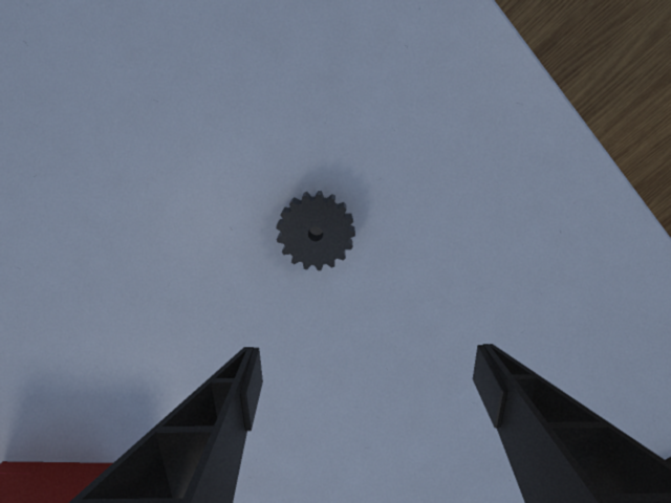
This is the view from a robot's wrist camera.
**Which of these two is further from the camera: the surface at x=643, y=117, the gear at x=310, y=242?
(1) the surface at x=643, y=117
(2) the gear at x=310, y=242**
1

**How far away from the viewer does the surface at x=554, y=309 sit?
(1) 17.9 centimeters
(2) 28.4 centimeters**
2

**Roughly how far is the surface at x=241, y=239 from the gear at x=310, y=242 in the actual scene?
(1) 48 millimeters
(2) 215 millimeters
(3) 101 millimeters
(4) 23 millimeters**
1

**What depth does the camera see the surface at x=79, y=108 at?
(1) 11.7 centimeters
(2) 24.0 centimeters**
2

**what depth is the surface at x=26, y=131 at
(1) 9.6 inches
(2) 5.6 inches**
1

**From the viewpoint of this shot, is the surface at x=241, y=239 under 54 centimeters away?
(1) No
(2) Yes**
2

